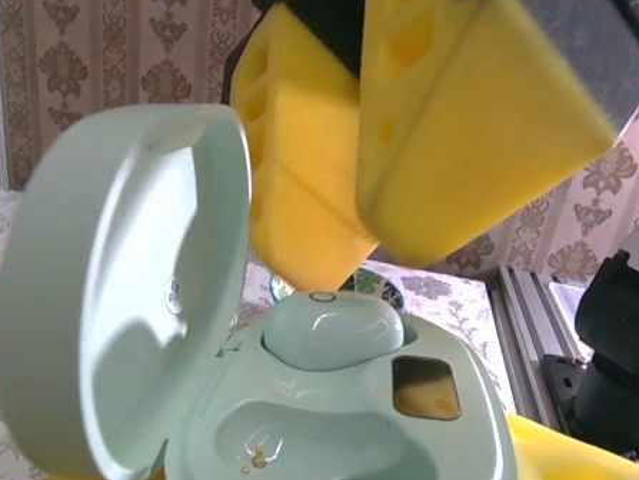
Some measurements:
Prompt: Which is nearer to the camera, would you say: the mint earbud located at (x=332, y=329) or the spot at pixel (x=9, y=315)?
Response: the spot at pixel (x=9, y=315)

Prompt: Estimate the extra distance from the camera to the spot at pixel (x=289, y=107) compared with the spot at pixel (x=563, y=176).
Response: 3.0 cm

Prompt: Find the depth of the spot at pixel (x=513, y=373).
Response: 53.0 cm

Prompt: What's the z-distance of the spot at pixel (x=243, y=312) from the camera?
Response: 55.0 cm

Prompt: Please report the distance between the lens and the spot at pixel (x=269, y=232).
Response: 10.0 cm

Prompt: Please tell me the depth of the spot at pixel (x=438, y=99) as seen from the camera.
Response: 7.5 cm

